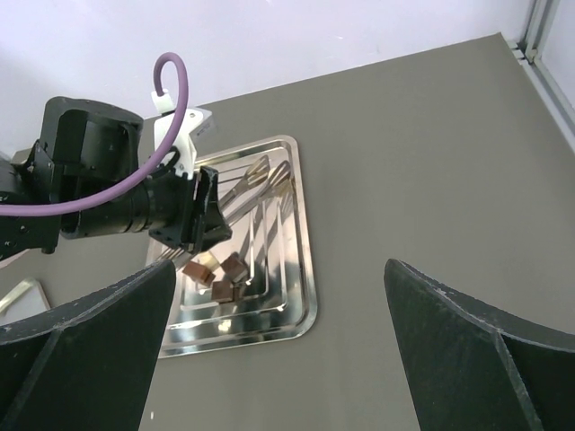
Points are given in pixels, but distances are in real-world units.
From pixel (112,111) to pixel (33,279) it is 46.6 centimetres.
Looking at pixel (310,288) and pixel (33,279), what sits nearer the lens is pixel (310,288).
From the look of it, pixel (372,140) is 56.0 centimetres from the camera.
